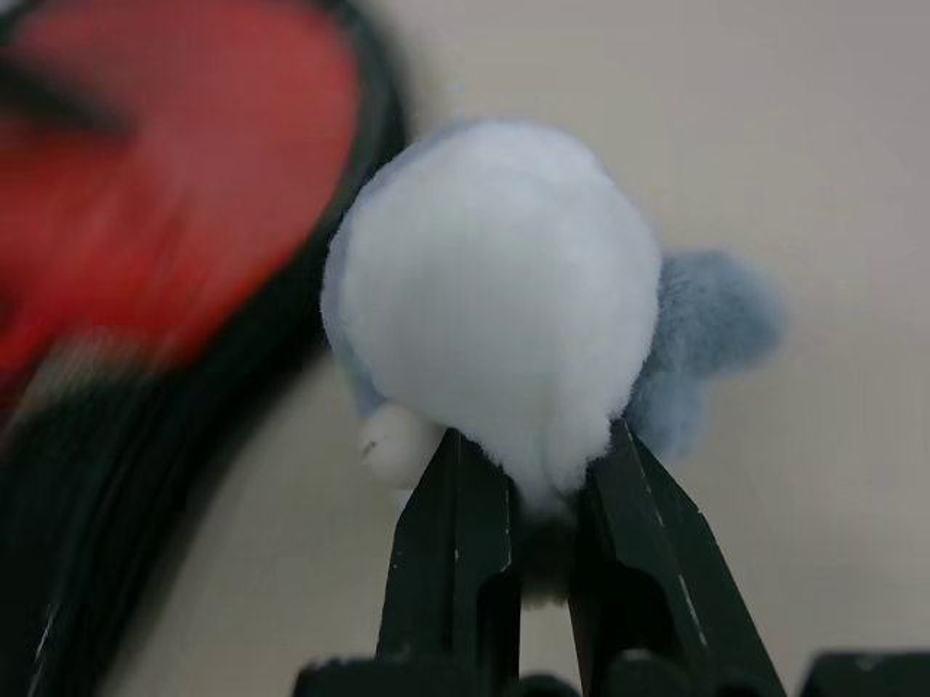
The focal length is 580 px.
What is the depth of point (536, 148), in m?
0.076
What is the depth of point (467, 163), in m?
0.072
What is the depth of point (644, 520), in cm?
6.2
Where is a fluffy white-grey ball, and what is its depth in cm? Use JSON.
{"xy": [502, 311], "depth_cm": 6.7}
